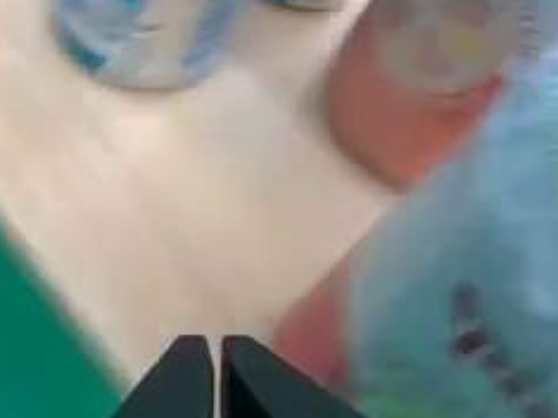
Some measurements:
### What distance is the point at (x=74, y=231) from the camera at?
roughly 200mm

### What distance is the point at (x=134, y=309) from the camera at?
roughly 196mm

### Tell me how far it is between the point at (x=226, y=207) and the point at (x=3, y=307).
roughly 160mm

### Guess how far the point at (x=67, y=400) is from the lens.
roughly 319mm

### Tell me the distance from the viewpoint to the point at (x=134, y=233).
roughly 206mm

### What's the distance to the point at (x=226, y=207) from the camera position?
roughly 219mm

### From the camera's point of view, which is nearer: the point at (x=3, y=307) or the point at (x=461, y=188)?
the point at (x=461, y=188)

